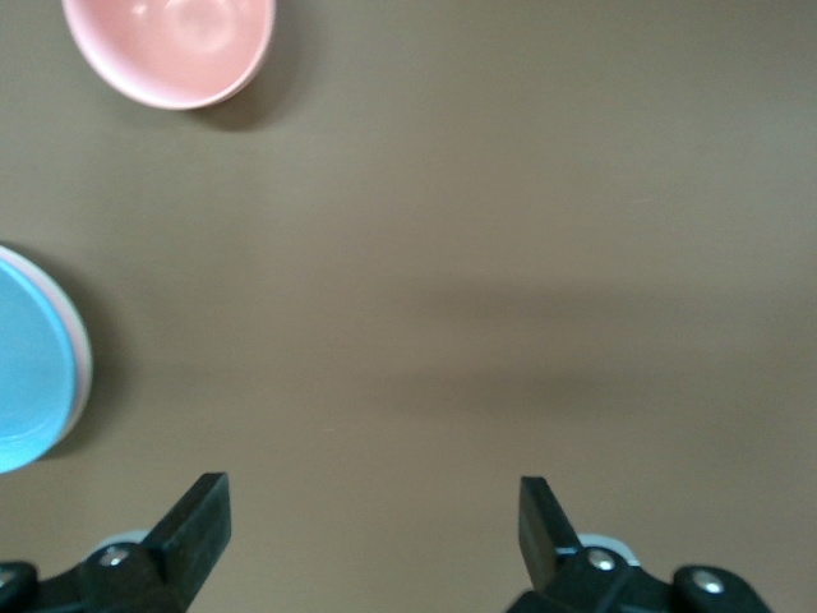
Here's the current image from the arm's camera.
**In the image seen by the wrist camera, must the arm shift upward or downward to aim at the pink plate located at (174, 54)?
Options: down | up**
up

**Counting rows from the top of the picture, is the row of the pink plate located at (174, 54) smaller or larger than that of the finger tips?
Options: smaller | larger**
smaller

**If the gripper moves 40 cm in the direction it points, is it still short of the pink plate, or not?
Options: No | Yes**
No

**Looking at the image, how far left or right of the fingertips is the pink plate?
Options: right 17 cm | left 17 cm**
left 17 cm

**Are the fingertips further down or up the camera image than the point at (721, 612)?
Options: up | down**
up

